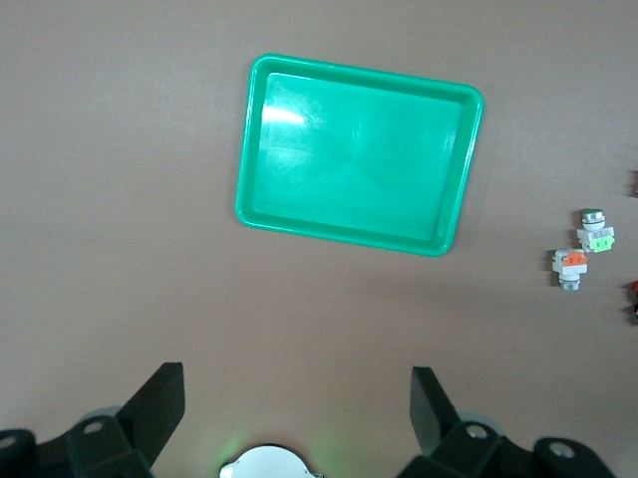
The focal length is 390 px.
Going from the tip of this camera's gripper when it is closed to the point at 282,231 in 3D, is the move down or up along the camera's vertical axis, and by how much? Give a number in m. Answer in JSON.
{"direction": "up", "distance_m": 0.080}

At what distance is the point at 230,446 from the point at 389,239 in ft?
1.587

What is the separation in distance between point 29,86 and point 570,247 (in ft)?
2.877

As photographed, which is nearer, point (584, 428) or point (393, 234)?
point (393, 234)

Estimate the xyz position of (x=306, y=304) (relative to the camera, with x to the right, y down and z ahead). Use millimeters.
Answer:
(-26, 102, 645)

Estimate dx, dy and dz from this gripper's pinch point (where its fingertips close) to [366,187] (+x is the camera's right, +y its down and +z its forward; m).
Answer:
(0.079, -0.148, 0.436)

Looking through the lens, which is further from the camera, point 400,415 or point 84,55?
point 400,415

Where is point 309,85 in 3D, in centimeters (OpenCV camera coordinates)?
(-1.9, -23.4, 57.1)

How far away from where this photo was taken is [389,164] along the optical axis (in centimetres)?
59.2

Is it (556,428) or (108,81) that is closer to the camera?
(108,81)

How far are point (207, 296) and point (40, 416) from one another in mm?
409

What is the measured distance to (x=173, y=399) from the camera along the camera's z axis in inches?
5.62

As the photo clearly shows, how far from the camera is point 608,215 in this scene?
0.599 metres

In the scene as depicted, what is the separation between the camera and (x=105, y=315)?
661mm

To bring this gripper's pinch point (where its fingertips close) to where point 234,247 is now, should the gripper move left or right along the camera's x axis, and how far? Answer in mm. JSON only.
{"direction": "left", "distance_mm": 131}

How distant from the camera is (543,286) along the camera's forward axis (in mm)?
627

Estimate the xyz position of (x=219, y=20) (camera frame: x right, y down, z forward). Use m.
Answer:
(-0.148, -0.323, 0.554)

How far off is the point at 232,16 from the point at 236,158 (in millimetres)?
202

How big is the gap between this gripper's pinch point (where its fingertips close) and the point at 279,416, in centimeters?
59.1

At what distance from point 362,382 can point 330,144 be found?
40.8cm

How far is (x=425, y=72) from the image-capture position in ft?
1.839

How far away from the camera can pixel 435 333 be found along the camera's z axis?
64.9 cm

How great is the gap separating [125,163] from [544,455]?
65.1 cm

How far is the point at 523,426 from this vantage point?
0.683 meters

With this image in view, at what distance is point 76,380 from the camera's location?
0.692 meters
